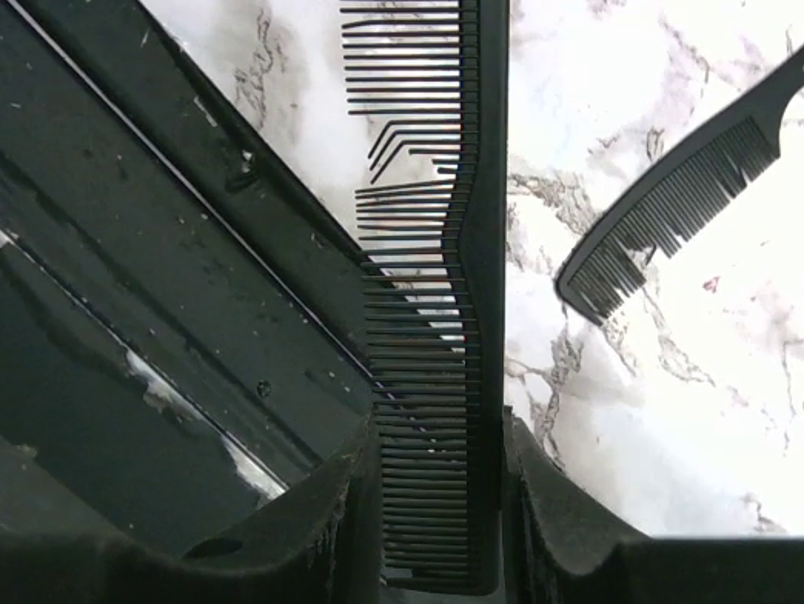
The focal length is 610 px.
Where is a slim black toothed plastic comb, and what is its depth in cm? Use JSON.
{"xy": [715, 162], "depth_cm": 26.3}
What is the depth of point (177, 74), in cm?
22.8
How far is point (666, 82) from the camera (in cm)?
25.3
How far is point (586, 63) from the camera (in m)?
0.246
